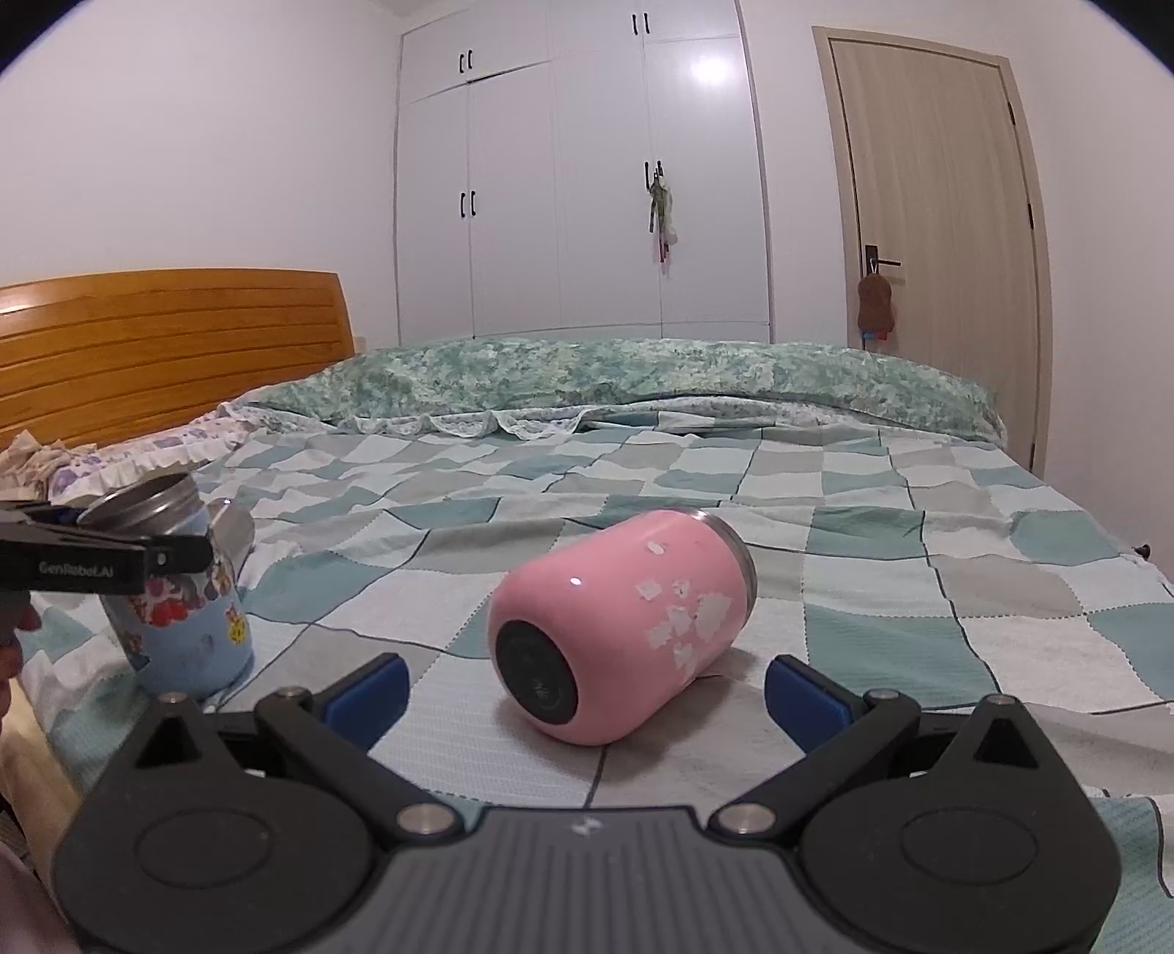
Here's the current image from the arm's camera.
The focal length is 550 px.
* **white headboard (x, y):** white headboard not found
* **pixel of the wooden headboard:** (147, 346)
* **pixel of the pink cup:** (624, 631)
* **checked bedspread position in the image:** (880, 528)
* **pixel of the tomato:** not found
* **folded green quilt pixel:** (624, 381)
